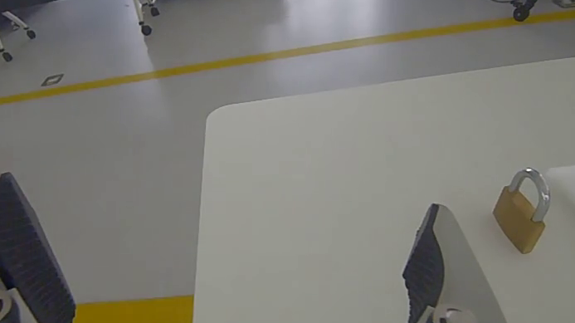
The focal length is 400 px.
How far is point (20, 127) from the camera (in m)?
2.076
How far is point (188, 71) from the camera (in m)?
2.161
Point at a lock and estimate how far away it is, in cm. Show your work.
Position in the image: (523, 222)
Endpoints: (499, 196), (544, 218)
Size in the image = √((544 - 499)² + (218 - 196)²) = 50 px
True size ≈ 3.8 cm
Distance = focal length · true size / size in the image = 400 · 3.8 / 50 = 30.4 cm
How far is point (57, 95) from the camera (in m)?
2.227
